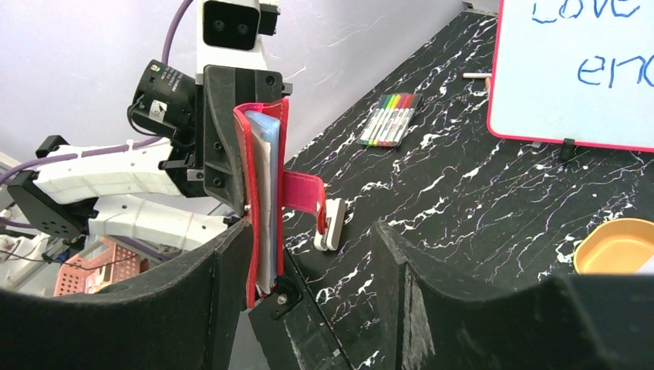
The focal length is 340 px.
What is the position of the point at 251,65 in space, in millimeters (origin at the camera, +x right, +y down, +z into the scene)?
(-64, -102, 277)

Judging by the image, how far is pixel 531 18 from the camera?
1.585ft

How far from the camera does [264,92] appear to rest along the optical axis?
10.35 inches

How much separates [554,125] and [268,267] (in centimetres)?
50.6

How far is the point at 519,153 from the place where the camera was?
21.46 inches

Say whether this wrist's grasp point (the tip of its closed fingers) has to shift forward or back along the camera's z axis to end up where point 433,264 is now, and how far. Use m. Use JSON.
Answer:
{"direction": "back", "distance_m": 0.057}

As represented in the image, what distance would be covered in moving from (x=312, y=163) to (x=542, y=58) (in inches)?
19.15

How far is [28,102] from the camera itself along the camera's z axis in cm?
59.9

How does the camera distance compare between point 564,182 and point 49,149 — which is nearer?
point 49,149

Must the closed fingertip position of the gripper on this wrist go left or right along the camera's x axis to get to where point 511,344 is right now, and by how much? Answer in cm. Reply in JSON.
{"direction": "right", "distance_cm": 3.1}

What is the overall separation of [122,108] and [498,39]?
0.70 m

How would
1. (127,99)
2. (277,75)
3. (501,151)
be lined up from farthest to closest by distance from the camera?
(127,99) → (501,151) → (277,75)

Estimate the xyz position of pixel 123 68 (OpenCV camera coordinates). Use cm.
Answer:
(-39.0, -22.9, 63.4)

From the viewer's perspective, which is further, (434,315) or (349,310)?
(349,310)

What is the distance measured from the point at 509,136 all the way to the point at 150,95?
0.52 m

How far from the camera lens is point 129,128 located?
69.4 cm

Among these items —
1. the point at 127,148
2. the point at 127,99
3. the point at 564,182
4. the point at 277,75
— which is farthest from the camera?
the point at 127,99

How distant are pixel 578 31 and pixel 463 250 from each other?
0.34 m

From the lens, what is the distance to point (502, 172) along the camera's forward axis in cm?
54.0

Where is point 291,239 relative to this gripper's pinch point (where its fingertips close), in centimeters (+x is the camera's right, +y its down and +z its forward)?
(-6.6, 8.7, 54.0)

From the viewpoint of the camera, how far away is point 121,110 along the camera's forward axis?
26.34 inches

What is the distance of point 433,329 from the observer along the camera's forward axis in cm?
6.1

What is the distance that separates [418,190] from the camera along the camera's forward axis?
1.976 ft

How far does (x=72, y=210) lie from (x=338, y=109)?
0.61m

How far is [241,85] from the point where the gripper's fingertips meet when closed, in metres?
0.15

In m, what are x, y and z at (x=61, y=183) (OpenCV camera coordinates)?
(-0.333, -0.007, 0.413)

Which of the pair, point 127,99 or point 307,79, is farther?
point 307,79
